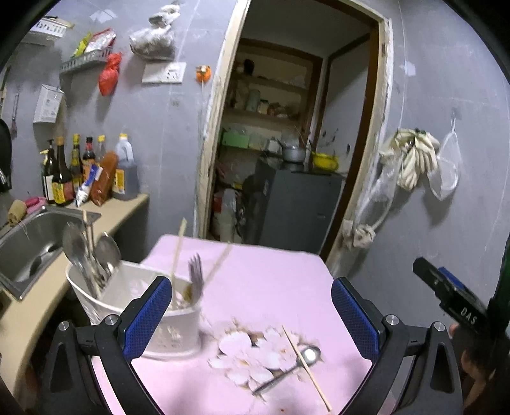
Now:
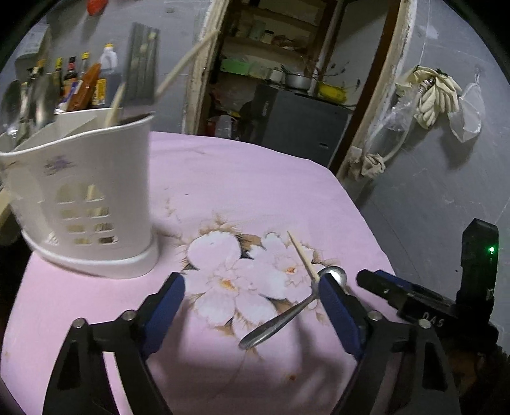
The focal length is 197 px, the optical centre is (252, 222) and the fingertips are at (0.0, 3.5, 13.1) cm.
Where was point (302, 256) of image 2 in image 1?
[291, 341]
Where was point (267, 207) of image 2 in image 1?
[268, 308]
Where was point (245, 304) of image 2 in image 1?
[255, 373]
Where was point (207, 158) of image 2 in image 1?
[224, 270]
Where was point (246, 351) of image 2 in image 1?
[256, 397]
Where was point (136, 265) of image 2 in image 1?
[190, 355]
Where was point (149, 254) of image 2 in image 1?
[196, 348]
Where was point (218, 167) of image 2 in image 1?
[232, 277]
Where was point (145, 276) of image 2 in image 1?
[195, 359]
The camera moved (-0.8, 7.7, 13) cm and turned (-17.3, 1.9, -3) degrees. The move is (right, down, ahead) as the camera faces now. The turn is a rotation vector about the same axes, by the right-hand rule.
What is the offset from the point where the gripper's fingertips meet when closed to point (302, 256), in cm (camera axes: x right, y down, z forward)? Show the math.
Same point in image 1: (291, 341)
Lens distortion: too large to triangulate
Depth ≈ 21.8 cm
Right of the camera ≈ 5.8 cm
Down from the camera ≈ 3.9 cm
From the fingertips = (right, down, depth) - fingertips = (5.8, 3.9, 21.8) - (0.0, 3.5, 13.1) = (5.8, 0.4, 8.7) cm
If I closed now, would that point be between the fingertips? no
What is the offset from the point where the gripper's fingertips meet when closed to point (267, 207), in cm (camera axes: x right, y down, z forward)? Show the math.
Same point in image 1: (268, 308)
Lens distortion: too large to triangulate
Depth ≈ 26.7 cm
Right of the camera ≈ 2.2 cm
Down from the camera ≈ -2.1 cm
From the fingertips = (right, down, depth) - fingertips = (2.2, -2.1, 26.7) - (0.0, 3.5, 13.1) = (2.2, -5.6, 13.6) cm
If I closed now, would that point be between the fingertips? no
